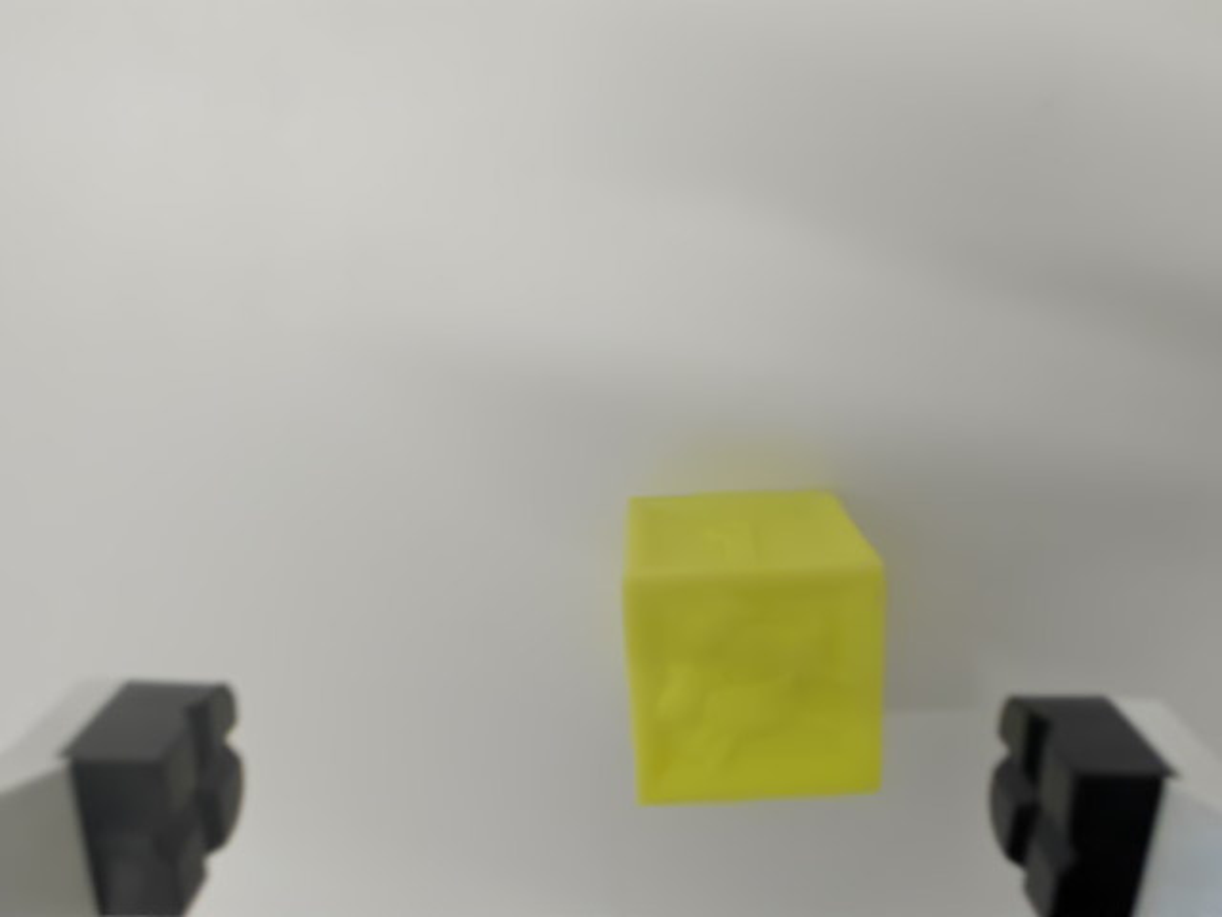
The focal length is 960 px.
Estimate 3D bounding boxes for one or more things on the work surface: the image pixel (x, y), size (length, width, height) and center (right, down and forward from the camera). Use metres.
- yellow cube: [755, 621], [0.054, 0.052, 0.054], [0.031, 0.040, 0.227] m

